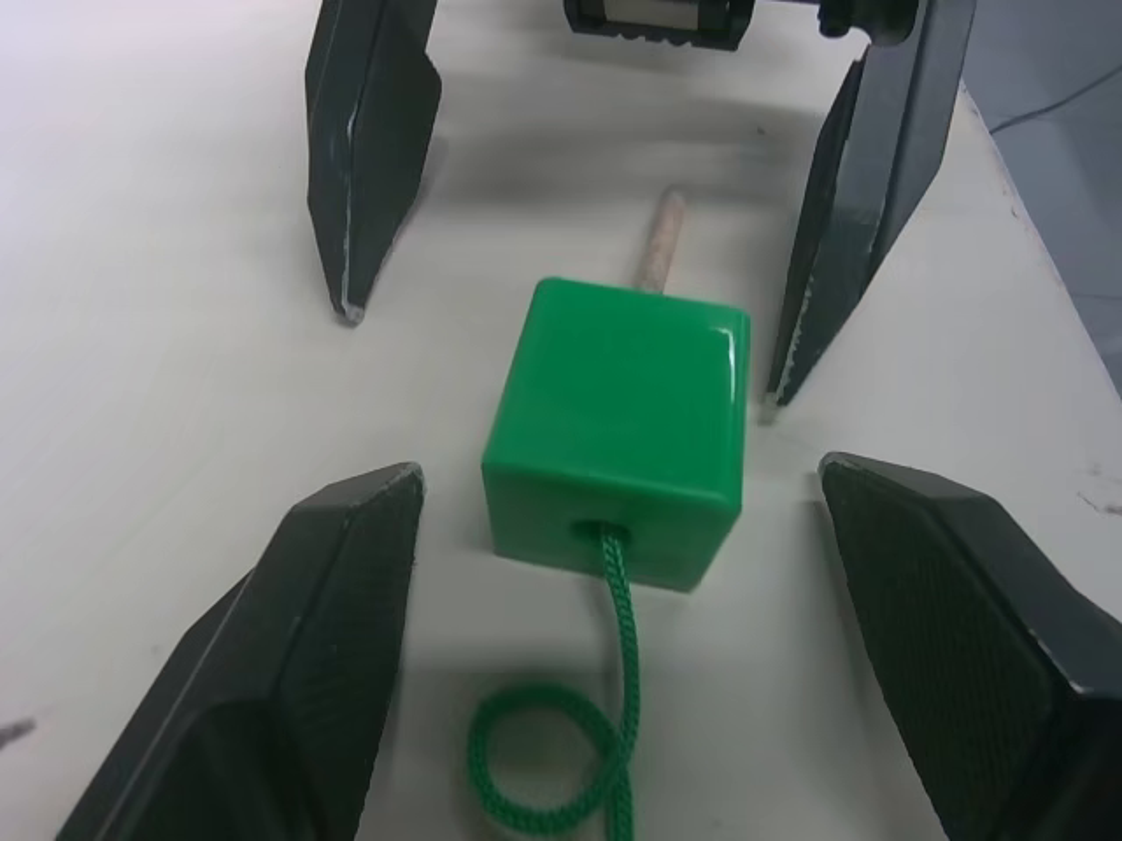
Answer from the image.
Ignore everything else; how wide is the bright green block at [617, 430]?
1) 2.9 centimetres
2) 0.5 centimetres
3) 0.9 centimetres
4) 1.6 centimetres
1) 2.9 centimetres
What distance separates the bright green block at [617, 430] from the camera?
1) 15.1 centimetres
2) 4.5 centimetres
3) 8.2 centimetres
3) 8.2 centimetres
